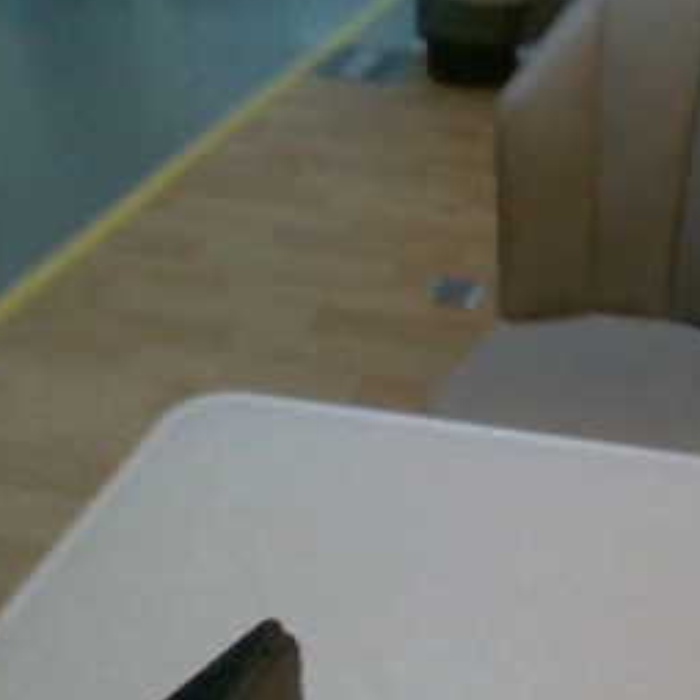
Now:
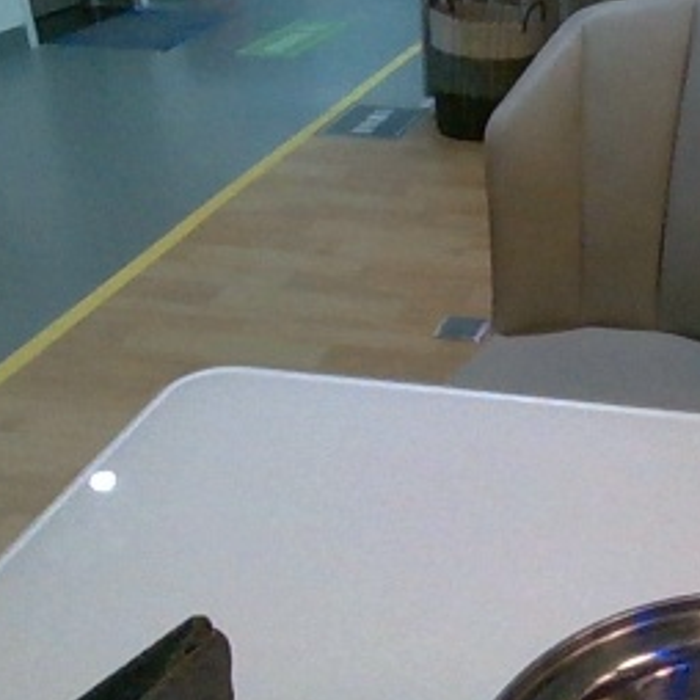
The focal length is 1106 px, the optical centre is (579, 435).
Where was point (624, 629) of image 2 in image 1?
out of view
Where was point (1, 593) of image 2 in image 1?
out of view
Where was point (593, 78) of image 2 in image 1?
[612, 55]
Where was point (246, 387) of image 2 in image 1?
[252, 416]
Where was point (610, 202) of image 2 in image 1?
[625, 186]
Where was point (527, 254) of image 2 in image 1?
[536, 238]
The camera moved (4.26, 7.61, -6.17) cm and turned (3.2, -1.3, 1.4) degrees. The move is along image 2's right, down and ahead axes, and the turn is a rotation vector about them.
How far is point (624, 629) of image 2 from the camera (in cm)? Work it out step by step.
Same point in image 1: out of view, so can't triangulate
Depth ≈ 42.2 cm
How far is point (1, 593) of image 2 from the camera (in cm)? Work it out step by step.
Same point in image 1: out of view, so can't triangulate
Depth ≈ 65.8 cm
